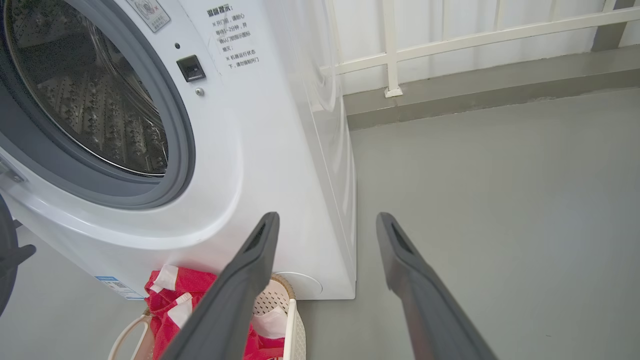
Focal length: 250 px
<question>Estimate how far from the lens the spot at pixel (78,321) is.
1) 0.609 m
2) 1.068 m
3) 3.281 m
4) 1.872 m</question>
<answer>1</answer>
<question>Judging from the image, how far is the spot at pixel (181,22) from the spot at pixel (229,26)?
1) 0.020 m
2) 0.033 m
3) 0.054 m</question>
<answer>3</answer>
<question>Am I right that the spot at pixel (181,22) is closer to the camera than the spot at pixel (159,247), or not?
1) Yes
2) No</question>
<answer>1</answer>
